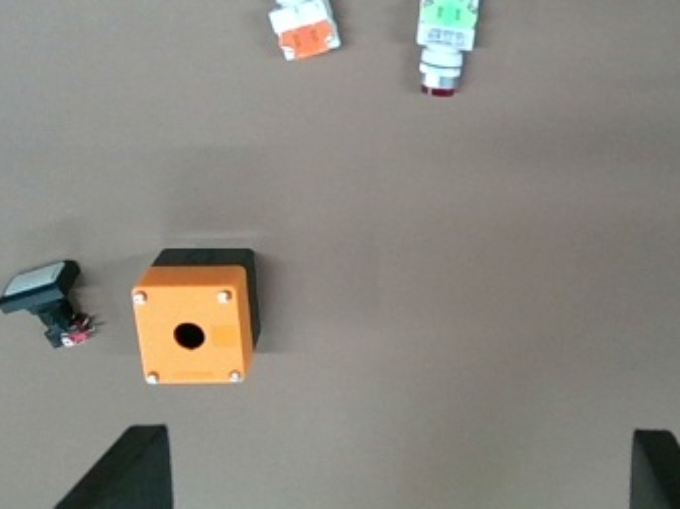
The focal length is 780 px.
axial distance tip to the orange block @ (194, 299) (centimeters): 37
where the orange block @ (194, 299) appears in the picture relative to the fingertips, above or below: above
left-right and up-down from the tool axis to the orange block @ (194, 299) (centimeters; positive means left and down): (+16, +5)
